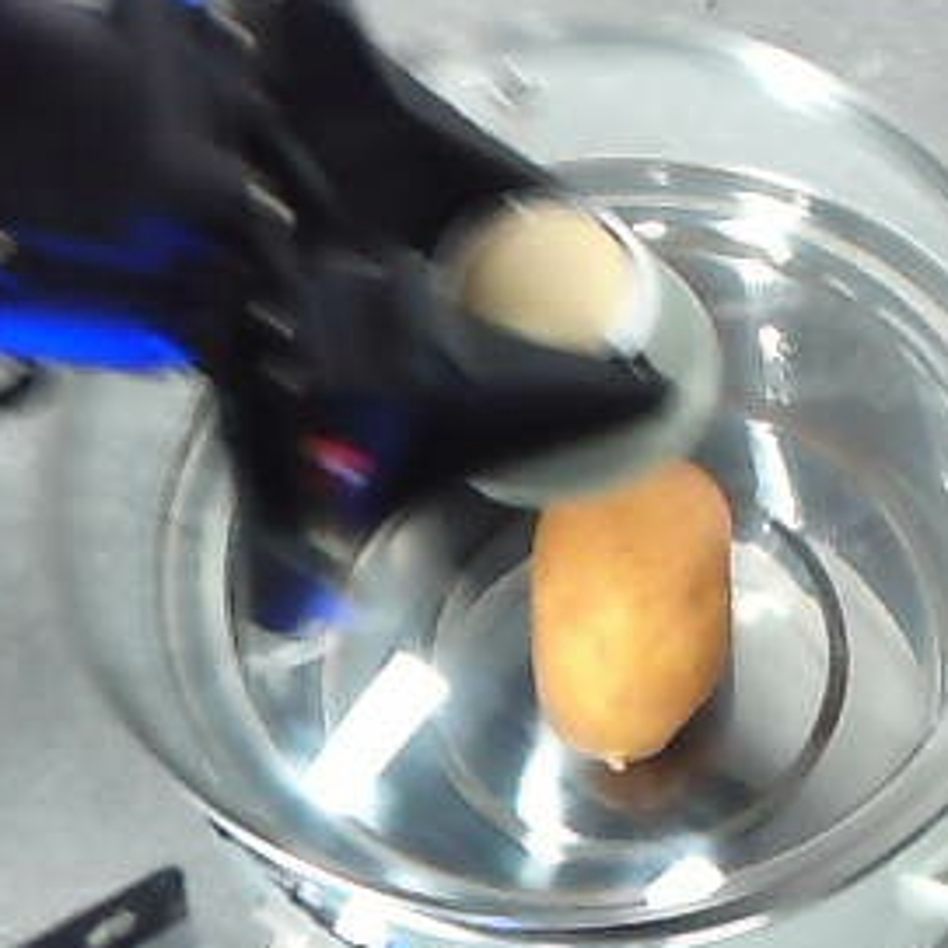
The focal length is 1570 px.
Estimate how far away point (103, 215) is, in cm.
27.5
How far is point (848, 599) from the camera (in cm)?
49.3
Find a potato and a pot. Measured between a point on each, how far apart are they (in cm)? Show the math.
Potato: pixel (627, 564), depth ≈ 42.9 cm
Pot: pixel (519, 904), depth ≈ 36.6 cm
Difference across the image ≈ 8.4 cm
Depth difference = 42.9 − 36.6 = 6.3 cm
Distance = √(difference across the image² + depth difference²) = √(8.4² + 6.3²) = 10.5 cm
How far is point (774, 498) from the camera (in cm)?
49.7
